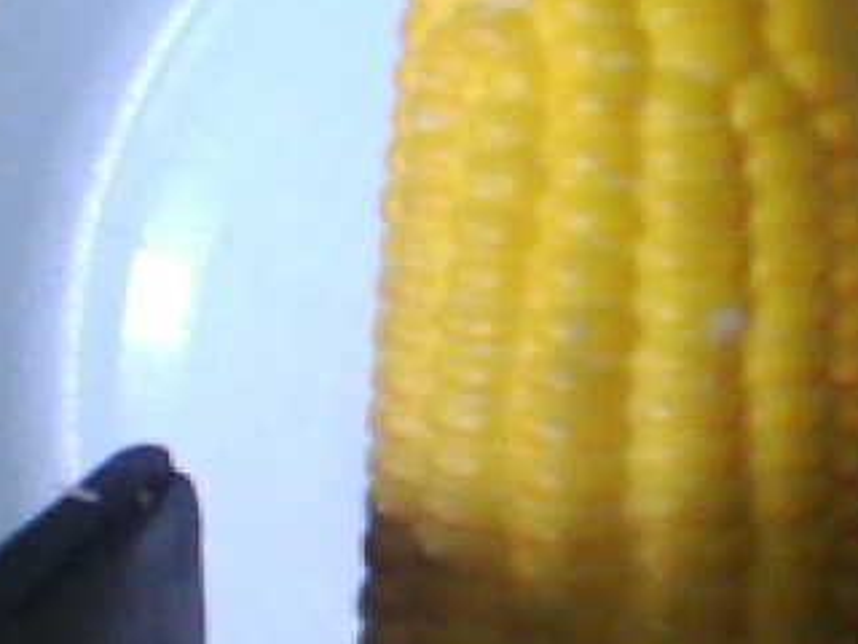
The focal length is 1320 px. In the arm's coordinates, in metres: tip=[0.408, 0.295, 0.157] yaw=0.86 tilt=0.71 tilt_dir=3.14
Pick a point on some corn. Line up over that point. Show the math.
Corn: at (634, 462)
Going straight down, the gripper lands at: (601, 533)
Offset right in the image ≈ 0.011 m
Offset up in the image ≈ 0.007 m
Image right, in the arm's axes = (cos(yaw), sin(yaw)) = (cos(0.86), sin(0.86)) = (0.652, 0.758)
Image up, in the arm's axes = (-sin(yaw), cos(yaw)) = (-0.758, 0.652)
Move = offset right × image right + offset up × image up = 0.011 × (0.652, 0.758) + 0.007 × (-0.758, 0.652) = (0.002, 0.013) m
New position = tip + move = (0.408, 0.295) + (0.002, 0.013) = (0.410, 0.308) m
Length of the move = √(0.002² + 0.013²) = 0.013 m
Lined up before the move (within 0.02 m)? 0.013 < 0.02, so yes
